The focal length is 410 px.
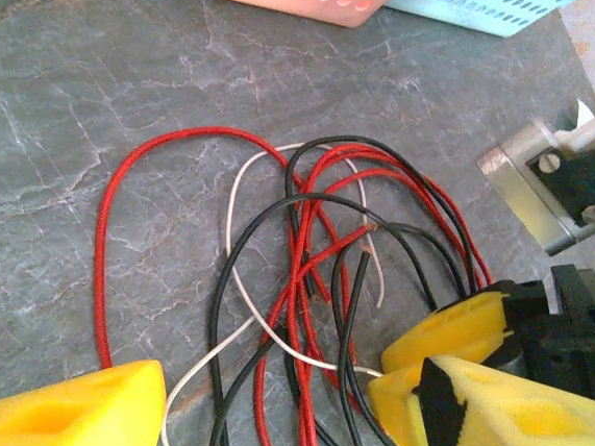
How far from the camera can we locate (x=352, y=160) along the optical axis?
229 millimetres

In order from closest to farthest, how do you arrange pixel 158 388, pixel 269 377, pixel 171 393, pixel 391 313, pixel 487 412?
pixel 487 412, pixel 158 388, pixel 171 393, pixel 269 377, pixel 391 313

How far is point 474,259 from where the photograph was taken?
10.30 inches

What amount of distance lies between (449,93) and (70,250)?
278mm

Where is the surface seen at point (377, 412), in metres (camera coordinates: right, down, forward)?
(0.033, 0.078, 0.169)

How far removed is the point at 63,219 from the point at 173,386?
0.070 m

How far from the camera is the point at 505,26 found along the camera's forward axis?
1.199ft

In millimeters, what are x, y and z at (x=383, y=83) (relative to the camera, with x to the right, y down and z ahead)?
(56, -90, 266)

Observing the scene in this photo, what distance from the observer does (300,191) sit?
19.7 cm

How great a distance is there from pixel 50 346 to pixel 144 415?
0.212ft

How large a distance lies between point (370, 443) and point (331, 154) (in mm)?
137

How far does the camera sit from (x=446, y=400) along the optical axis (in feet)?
0.259

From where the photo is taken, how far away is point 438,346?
18.3 centimetres

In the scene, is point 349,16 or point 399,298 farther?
point 349,16

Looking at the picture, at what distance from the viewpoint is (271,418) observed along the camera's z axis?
15.9 centimetres

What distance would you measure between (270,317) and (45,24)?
0.479 feet

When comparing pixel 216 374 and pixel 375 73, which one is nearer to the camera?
pixel 216 374

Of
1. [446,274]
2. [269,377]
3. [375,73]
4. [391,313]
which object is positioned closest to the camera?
[269,377]

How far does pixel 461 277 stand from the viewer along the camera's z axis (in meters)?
0.249

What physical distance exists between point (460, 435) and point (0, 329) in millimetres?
129

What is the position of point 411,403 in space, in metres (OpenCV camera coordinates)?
(0.039, 0.062, 0.141)

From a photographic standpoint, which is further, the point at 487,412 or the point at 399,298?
the point at 399,298

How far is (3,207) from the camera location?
0.429 ft
